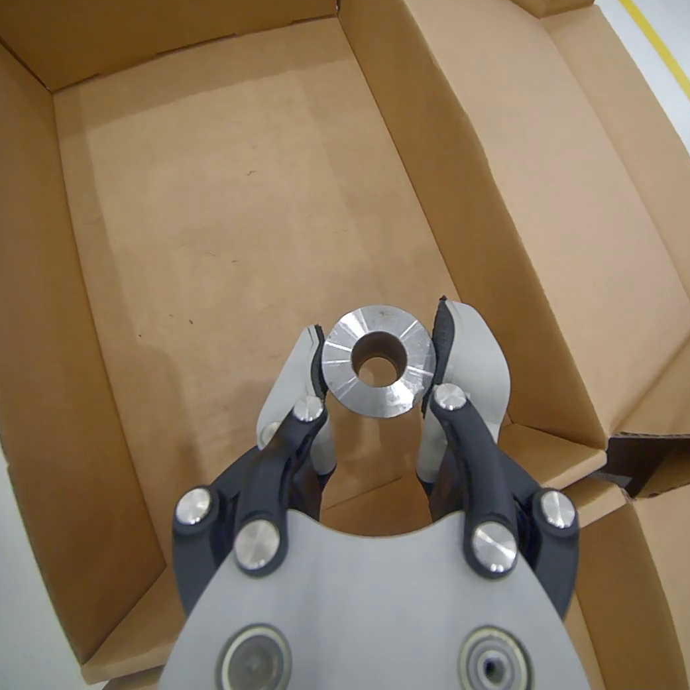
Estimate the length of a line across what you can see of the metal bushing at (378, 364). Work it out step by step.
True size ≈ 3.9 cm
Edge pixels: (378, 305), (378, 418)
Apparent size = 418 - 305 = 113 px
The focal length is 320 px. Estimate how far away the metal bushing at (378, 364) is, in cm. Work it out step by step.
Distance from the camera = focal length × true size / apparent size = 320 × 3.9 / 113 = 11.0 cm
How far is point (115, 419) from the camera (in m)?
0.159
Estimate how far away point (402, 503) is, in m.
0.150
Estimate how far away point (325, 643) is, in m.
0.045
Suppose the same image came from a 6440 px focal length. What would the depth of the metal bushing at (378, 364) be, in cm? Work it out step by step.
Distance from the camera = focal length × true size / apparent size = 6440 × 3.9 / 113 = 222.3 cm
